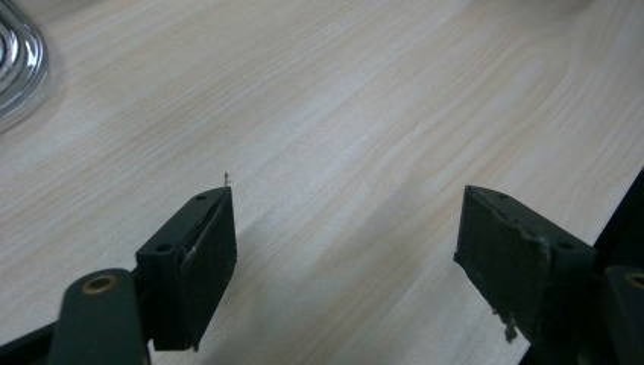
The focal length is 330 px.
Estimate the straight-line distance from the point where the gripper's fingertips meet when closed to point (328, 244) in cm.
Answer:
1.6

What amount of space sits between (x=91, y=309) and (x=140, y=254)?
0.011 m

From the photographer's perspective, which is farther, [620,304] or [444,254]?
[444,254]

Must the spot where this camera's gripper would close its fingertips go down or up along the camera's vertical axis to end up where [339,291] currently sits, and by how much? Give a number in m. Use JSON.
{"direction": "down", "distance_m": 0.029}

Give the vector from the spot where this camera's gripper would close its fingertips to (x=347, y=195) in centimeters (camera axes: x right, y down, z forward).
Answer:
(0.0, -0.3, 1.0)

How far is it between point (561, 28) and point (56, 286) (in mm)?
247

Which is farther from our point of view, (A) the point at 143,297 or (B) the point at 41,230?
(B) the point at 41,230

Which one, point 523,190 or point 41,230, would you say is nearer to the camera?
point 41,230

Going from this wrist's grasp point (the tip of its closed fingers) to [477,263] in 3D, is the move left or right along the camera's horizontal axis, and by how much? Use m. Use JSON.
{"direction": "right", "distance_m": 0.030}

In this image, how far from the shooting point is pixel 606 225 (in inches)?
5.08

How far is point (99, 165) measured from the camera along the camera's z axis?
0.390 feet

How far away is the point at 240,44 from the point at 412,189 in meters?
0.097

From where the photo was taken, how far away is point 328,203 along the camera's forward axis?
0.399ft

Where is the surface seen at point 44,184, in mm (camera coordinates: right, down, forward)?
(-97, 1, 114)

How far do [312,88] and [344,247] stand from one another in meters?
0.068

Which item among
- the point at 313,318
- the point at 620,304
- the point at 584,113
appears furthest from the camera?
the point at 584,113

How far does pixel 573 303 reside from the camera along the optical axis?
6.3cm

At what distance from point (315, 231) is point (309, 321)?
2.9 cm

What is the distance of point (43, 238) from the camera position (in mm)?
107

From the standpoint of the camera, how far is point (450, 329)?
109mm

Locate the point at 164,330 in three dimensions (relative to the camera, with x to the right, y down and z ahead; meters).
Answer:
(-0.031, 0.029, 0.064)

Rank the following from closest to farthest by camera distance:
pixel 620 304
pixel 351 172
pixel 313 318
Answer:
pixel 620 304 → pixel 313 318 → pixel 351 172

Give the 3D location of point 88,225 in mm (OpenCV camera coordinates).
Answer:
(-79, 15, 110)

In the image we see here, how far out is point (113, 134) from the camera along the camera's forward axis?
12.4cm

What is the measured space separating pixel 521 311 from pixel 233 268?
0.259ft

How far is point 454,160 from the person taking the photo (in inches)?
5.27

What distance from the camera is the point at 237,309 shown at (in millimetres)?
105
